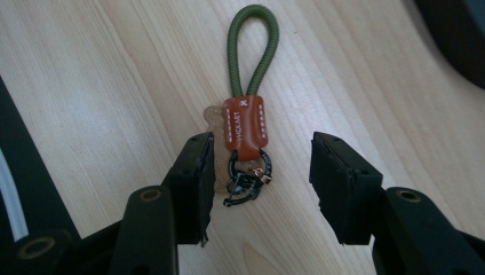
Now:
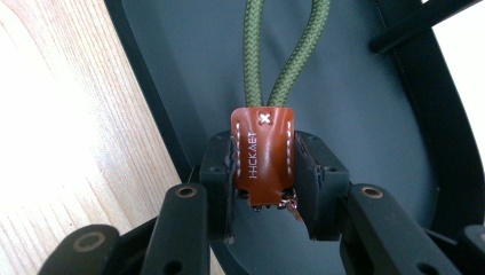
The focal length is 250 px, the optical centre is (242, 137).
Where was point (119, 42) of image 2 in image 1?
out of view
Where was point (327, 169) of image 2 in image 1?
on the gripper
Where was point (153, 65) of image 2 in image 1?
out of view
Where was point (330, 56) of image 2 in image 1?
out of view
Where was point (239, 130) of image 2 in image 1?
moved
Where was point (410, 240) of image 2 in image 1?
on the gripper
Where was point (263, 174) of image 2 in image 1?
moved
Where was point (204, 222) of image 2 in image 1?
on the gripper
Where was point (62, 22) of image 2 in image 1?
out of view
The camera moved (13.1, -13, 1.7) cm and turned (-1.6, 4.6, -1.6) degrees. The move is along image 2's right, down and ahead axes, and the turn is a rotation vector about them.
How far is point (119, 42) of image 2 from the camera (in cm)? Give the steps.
Same point in image 1: out of view, so can't triangulate
Estimated depth ~ 15.4 cm
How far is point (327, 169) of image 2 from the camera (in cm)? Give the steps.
Same point in image 1: it moves with the camera, so can't triangulate
Estimated depth ~ 7.3 cm
